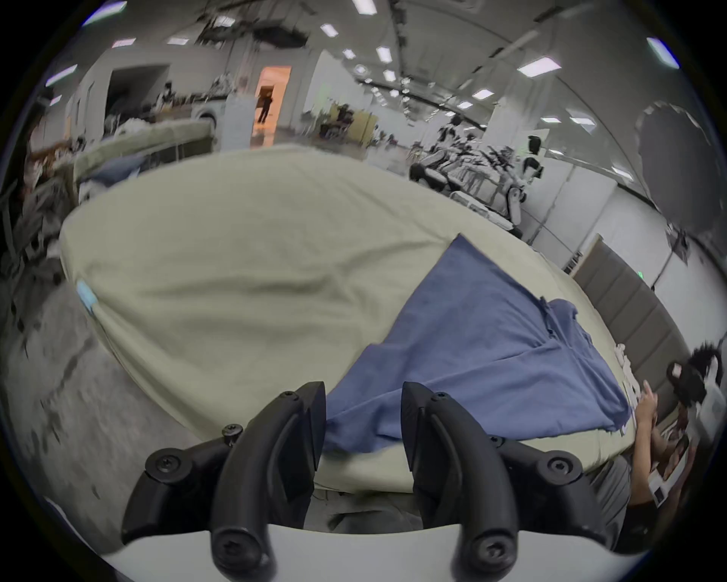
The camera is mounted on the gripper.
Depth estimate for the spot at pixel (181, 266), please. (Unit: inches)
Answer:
7 inches
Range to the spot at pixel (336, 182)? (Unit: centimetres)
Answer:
53 centimetres
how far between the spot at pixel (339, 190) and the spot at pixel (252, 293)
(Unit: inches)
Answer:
15 inches
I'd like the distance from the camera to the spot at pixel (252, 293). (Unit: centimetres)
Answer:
19 centimetres
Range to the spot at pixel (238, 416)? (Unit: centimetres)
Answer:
11 centimetres
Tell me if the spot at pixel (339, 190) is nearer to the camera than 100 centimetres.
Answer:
yes
